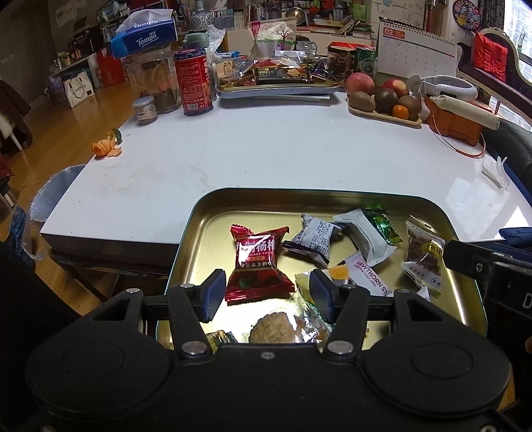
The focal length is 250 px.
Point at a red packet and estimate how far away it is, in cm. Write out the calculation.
Pixel: (255, 278)
Edge pixels: (259, 299), (262, 232)
Size in the image = sqrt((262 - 259)^2 + (299 - 232)^2) = 67 px
Physical size: about 6.3 cm
Depth = focal length * physical size / size in the image = 250 * 6.3 / 67 = 23.5 cm
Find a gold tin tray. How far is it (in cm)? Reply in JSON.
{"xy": [205, 249], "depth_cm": 26.4}
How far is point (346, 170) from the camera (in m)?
0.36
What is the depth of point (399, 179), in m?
0.35
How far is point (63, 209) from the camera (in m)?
0.33
